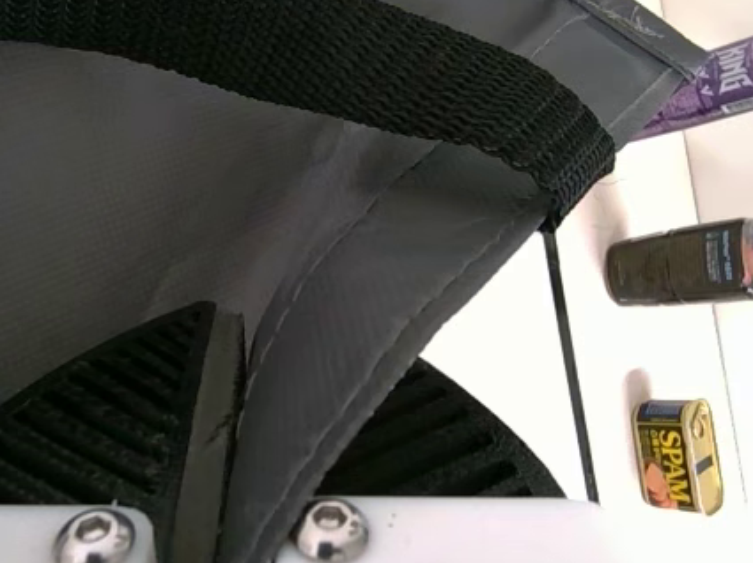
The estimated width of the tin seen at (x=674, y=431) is 6.7 cm.
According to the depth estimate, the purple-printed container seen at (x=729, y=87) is 53.8 cm from the camera.
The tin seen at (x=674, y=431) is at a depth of 58.9 cm.
